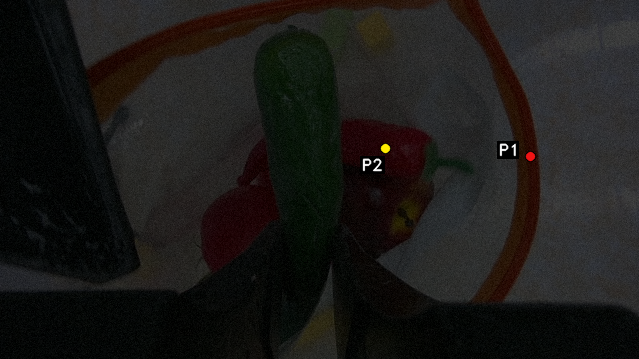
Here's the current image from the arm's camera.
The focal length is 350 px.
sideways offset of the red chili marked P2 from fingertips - 3.7 cm right
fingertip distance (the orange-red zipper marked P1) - 23.5 cm
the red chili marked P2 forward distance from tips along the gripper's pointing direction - 3.7 cm
